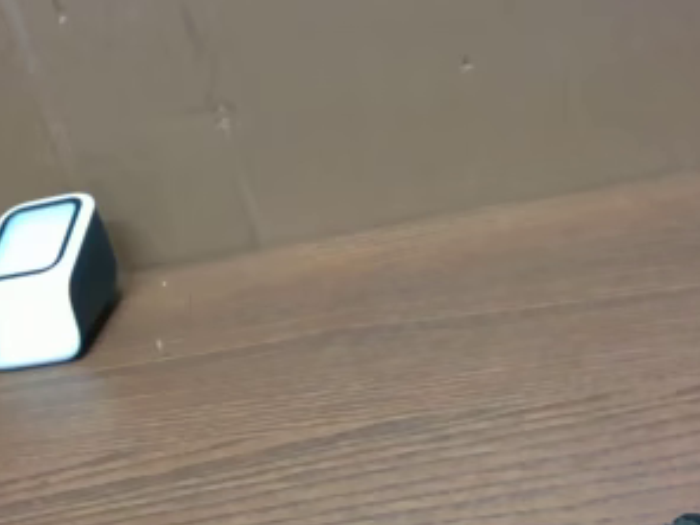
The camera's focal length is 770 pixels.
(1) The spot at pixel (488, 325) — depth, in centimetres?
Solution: 48.1 cm
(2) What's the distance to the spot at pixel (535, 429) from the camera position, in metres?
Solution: 0.386 m
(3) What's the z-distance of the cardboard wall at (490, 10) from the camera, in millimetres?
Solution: 570 mm
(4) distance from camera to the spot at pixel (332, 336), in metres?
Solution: 0.508 m
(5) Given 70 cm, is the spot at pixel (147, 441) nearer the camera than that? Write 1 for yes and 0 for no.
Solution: 1
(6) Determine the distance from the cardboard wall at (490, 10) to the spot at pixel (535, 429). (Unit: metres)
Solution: 0.324 m
